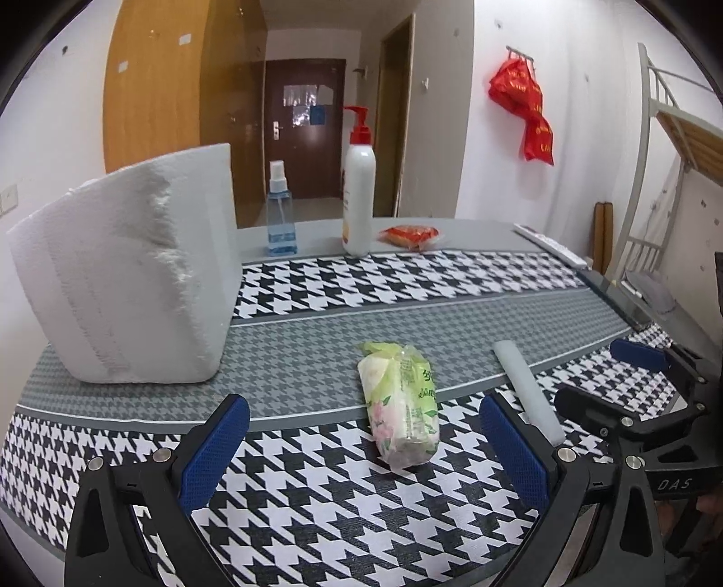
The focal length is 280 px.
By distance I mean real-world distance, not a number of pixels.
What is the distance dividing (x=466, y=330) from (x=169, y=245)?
24.8 cm

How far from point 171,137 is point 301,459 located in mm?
1447

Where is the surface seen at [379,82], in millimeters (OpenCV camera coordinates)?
(149, -2215, 1978)

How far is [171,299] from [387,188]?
283.6 centimetres

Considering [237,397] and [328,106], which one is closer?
[237,397]

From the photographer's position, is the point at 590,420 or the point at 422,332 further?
the point at 422,332

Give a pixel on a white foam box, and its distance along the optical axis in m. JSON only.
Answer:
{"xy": [131, 270], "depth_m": 0.119}

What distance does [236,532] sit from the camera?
10.3cm

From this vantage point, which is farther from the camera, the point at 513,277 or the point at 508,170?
the point at 508,170

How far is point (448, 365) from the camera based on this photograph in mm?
216

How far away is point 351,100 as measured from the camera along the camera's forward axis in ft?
9.351

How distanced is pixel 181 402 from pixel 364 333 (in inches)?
6.42

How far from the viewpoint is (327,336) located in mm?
237

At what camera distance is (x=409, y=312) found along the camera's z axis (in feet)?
0.891

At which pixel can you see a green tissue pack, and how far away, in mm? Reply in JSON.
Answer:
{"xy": [401, 401], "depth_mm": 149}

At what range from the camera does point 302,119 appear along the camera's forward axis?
2880mm

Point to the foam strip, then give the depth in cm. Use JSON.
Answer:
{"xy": [526, 390], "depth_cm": 18.2}

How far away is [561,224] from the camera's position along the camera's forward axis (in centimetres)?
152.8

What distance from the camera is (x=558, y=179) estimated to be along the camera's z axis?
131.7 cm

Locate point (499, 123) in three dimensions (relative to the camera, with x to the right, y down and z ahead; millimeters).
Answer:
(702, -990, 1060)
